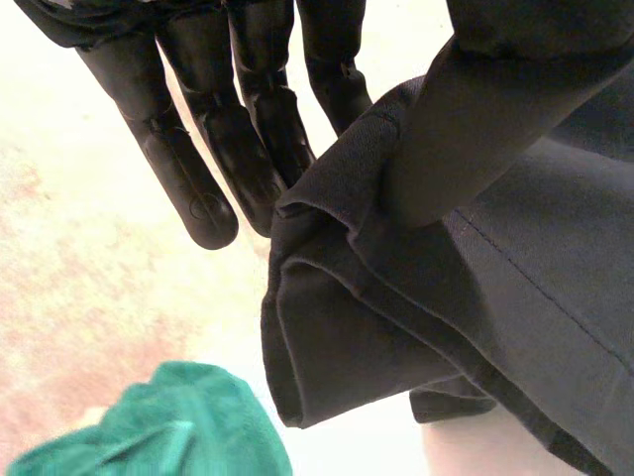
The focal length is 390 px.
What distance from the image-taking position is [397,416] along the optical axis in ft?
1.253

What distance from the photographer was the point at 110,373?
68.1 cm

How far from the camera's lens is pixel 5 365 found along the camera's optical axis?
614mm

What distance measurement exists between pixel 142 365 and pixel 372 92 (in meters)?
0.737

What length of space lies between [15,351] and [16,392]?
67mm

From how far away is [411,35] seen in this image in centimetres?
91.6

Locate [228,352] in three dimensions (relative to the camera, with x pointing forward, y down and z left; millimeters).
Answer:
(698, 200, 161)

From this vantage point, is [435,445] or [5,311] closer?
[435,445]

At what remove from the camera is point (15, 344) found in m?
0.618

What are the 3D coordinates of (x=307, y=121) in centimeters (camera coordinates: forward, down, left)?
(81.3, -25.1, 2.2)

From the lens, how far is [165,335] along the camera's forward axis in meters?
0.717

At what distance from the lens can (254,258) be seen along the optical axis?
78.3 centimetres

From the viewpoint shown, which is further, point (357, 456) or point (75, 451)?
point (75, 451)

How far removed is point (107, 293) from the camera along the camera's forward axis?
670 millimetres

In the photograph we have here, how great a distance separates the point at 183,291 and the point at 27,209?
0.279 m

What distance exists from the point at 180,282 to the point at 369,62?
0.623 meters

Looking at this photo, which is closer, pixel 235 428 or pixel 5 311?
pixel 235 428

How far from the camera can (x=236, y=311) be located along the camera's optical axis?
0.773 metres

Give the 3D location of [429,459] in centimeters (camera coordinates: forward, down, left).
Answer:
(32.4, 18.3, -9.4)

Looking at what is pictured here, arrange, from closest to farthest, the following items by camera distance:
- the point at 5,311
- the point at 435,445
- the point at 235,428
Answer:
1. the point at 435,445
2. the point at 235,428
3. the point at 5,311

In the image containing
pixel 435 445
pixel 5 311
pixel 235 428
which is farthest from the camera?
pixel 5 311

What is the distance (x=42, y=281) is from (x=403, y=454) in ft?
2.003

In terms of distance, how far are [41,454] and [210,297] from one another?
343 millimetres
